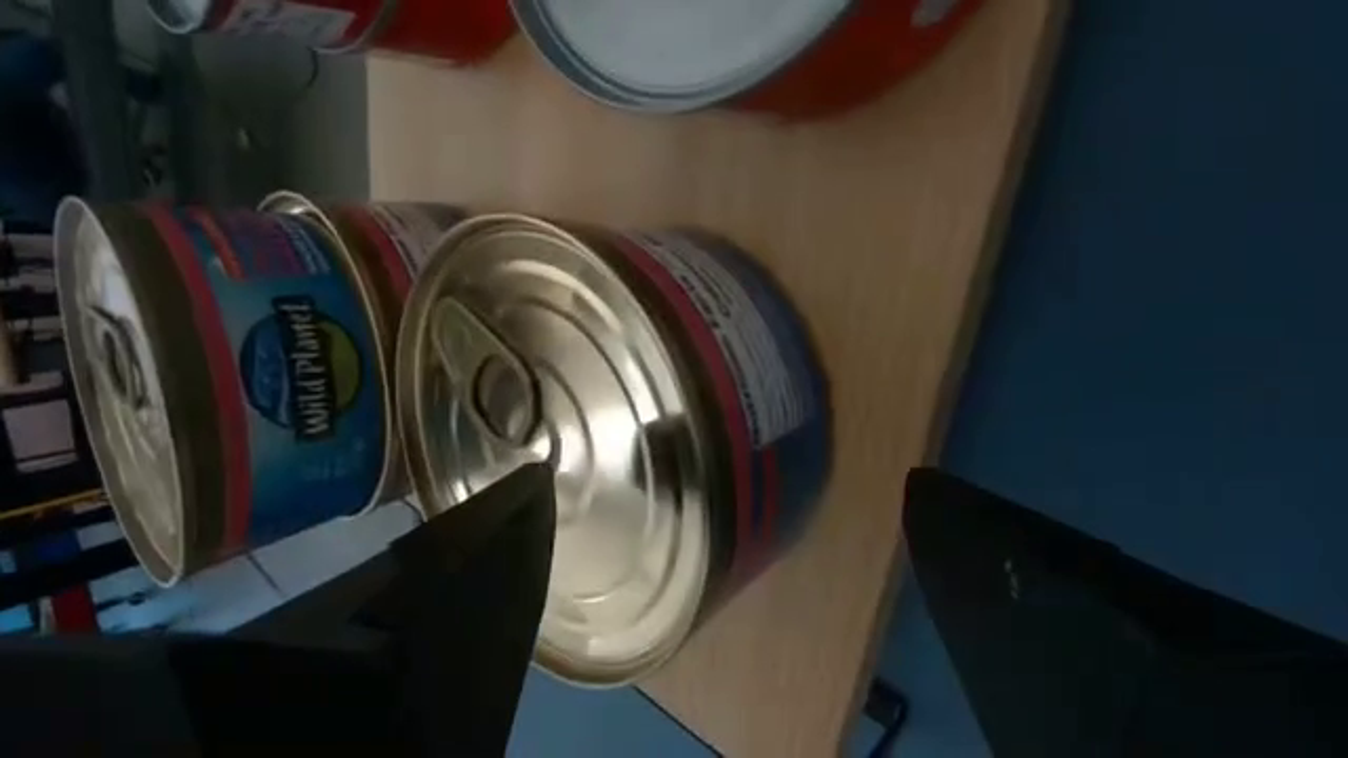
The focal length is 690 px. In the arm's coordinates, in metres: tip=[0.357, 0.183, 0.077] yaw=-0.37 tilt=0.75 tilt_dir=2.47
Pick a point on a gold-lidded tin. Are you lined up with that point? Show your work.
Gold-lidded tin: at (611, 443)
Where the gripper would land if lowered straight down: (741, 504)
Offset right in the image ≈ -0.015 m
Offset up in the image ≈ 0.010 m
Image right, in the arm's axes = (cos(yaw), sin(yaw)) = (cos(-0.37), sin(-0.37)) = (0.932, -0.362)
Image up, in the arm's axes = (-sin(yaw), cos(yaw)) = (0.362, 0.932)
Move = offset right * image right + offset up * image up = -0.015 * (0.932, -0.362) + 0.010 * (0.362, 0.932) = (-0.010, 0.015) m
New position = tip + move = (0.357, 0.183) + (-0.010, 0.015) = (0.347, 0.198) m
Distance to move = sqrt((-0.010)^2 + 0.015^2) = 0.018 m
Lined up (within 0.02 m)? 0.018 < 0.02, so yes
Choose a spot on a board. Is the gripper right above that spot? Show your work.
Board: at (927, 274)
Where the gripper would land if lowered straight down: (741, 504)
Offset right in the image ≈ 0.018 m
Offset up in the image ≈ 0.036 m
Image right, in the arm's axes = (cos(yaw), sin(yaw)) = (cos(-0.37), sin(-0.37)) = (0.932, -0.362)
Image up, in the arm's axes = (-sin(yaw), cos(yaw)) = (0.362, 0.932)
Move = offset right * image right + offset up * image up = 0.018 * (0.932, -0.362) + 0.036 * (0.362, 0.932) = (0.030, 0.027) m
New position = tip + move = (0.357, 0.183) + (0.030, 0.027) = (0.387, 0.210) m
Distance to move = sqrt(0.030^2 + 0.027^2) = 0.040 m
Lined up (within 0.02 m)? 0.040 >= 0.02, so no
